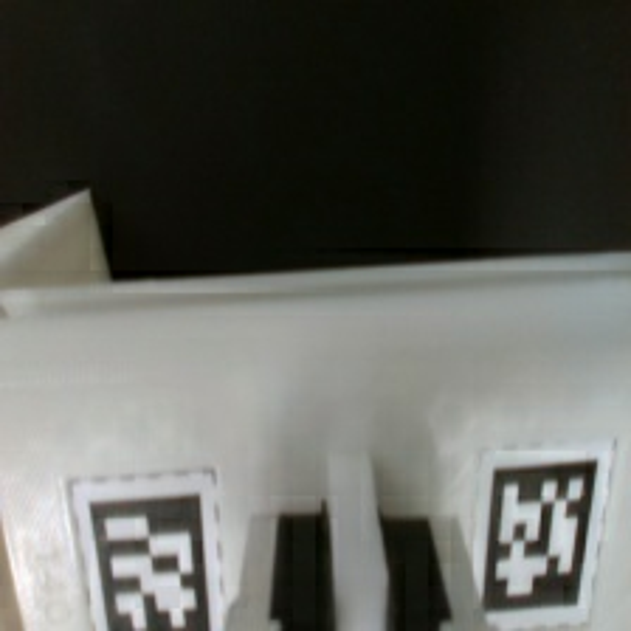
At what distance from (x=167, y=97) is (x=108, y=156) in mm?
19

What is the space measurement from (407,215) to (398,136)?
0.013 meters

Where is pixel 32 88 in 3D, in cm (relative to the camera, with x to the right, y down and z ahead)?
(-7.7, -3.4, 12.0)

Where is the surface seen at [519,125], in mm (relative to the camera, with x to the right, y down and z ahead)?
(57, -30, 127)

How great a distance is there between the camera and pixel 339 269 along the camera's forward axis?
0.437 feet

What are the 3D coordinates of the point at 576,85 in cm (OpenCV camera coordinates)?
(7.2, -3.6, 12.6)

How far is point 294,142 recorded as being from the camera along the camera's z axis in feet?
0.412

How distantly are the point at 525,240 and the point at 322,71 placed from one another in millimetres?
67

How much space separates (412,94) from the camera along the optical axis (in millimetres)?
124

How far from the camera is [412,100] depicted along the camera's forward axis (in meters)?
0.125

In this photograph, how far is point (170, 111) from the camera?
0.402ft

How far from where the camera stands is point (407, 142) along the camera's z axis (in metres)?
0.127

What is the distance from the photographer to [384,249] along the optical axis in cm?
13.3

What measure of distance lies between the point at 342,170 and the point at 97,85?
0.222 ft

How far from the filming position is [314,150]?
12.6cm

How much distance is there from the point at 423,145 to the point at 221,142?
0.057 meters

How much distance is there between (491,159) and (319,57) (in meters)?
0.052

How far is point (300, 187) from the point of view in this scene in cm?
12.8
